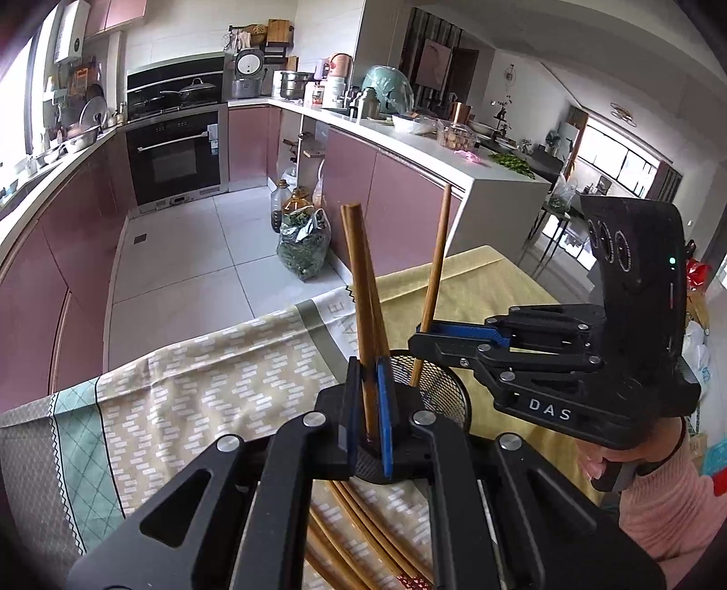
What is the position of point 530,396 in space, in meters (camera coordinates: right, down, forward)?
(0.071, 0.045, 0.100)

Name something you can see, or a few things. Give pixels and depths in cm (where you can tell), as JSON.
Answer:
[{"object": "wooden chopstick", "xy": [356, 290]}, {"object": "patterned cloth", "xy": [218, 377], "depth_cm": 25.2}, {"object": "black mesh cup", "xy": [436, 385]}]

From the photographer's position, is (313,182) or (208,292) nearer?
(208,292)

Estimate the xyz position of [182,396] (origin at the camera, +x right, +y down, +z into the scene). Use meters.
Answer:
(-0.185, 0.104, 0.223)

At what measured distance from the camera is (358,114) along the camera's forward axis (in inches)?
44.50

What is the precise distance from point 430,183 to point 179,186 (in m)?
2.027

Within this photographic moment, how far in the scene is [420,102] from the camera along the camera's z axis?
2981 mm

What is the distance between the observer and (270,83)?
1940 millimetres

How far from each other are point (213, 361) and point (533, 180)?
1.101 meters

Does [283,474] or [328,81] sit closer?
[283,474]

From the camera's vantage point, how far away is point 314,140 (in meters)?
1.437

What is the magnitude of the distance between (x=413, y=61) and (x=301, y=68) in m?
1.596

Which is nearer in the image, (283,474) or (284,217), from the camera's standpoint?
(283,474)

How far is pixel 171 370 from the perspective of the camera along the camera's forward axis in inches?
9.21

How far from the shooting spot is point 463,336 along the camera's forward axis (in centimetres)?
16.4

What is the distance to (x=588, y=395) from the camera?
89mm

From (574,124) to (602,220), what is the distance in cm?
731.0

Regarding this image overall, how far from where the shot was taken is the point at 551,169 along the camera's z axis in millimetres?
1897
